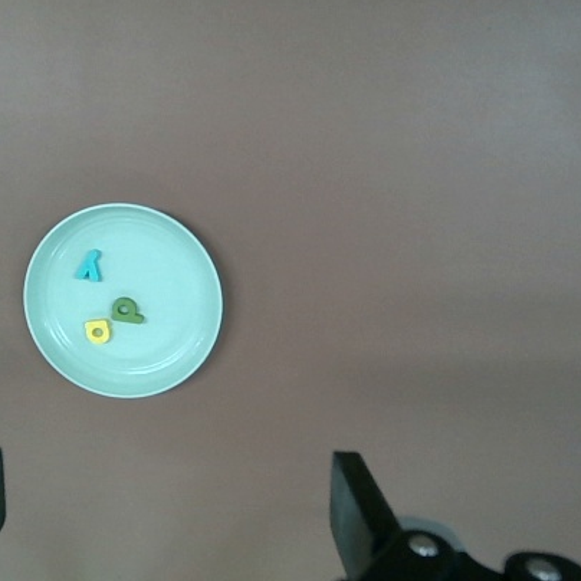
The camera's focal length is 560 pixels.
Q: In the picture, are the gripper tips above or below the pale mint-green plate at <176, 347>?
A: below
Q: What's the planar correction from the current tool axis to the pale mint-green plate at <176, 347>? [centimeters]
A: 1.9 to the left / 7.6 down
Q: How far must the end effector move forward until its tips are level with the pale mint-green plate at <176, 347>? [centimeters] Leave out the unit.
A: 40.4
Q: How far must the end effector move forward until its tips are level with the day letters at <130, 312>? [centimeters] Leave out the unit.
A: 40.3
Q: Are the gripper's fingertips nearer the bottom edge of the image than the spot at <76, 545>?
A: no
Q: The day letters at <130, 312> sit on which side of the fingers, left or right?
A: left
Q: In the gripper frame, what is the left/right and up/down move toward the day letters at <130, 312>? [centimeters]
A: 6.6 to the left / 4.0 down
